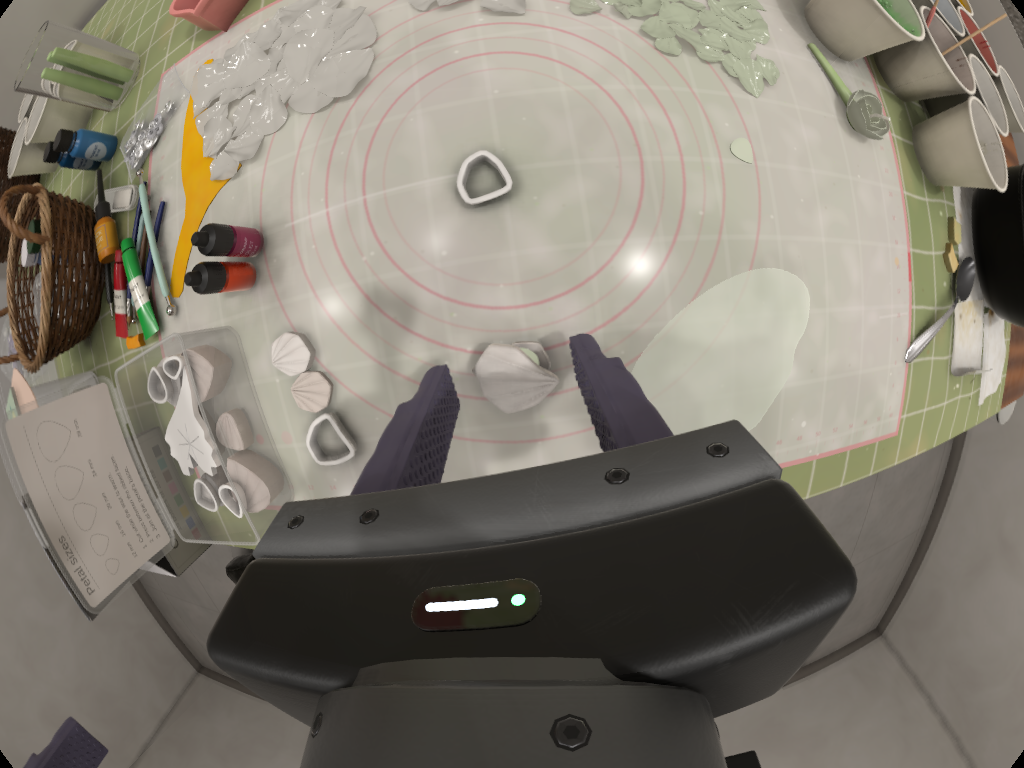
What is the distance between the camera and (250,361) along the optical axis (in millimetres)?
223

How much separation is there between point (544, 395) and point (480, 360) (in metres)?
0.037

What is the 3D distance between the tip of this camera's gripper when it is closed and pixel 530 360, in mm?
11

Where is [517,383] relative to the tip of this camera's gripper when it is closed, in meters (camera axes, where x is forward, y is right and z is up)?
(0.005, 0.002, -0.006)

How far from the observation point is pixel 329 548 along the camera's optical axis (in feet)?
0.211

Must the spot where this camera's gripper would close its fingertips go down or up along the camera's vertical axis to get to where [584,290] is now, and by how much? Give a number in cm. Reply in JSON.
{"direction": "up", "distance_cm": 4.6}

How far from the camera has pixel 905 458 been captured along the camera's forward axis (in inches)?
8.67

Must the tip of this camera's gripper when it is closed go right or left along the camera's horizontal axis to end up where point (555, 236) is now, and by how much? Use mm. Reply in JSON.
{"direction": "right", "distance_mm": 23}

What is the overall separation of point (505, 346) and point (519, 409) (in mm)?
33

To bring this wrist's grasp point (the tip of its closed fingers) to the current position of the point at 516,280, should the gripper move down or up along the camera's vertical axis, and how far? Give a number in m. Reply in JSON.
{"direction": "up", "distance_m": 0.051}

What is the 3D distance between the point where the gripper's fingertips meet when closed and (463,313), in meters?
0.050

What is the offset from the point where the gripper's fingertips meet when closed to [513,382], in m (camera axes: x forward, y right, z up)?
(0.004, 0.000, -0.005)

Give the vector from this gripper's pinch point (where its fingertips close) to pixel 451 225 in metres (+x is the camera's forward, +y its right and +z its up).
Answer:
(0.011, -0.034, 0.082)

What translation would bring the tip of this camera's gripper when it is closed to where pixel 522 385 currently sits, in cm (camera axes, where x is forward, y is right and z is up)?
(0.5, 0.5, -0.7)

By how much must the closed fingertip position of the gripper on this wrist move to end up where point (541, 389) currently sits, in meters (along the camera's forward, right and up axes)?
(0.006, 0.015, -0.009)

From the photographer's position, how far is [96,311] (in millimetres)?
212

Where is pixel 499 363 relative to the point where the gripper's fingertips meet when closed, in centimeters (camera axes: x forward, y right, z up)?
(0.3, -0.7, 0.4)

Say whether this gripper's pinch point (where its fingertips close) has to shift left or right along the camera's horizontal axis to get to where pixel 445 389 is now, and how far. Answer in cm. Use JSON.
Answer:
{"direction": "left", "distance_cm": 3.1}

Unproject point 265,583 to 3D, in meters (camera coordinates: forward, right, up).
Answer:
(0.056, -0.048, -0.039)

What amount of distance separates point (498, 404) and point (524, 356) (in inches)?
1.12
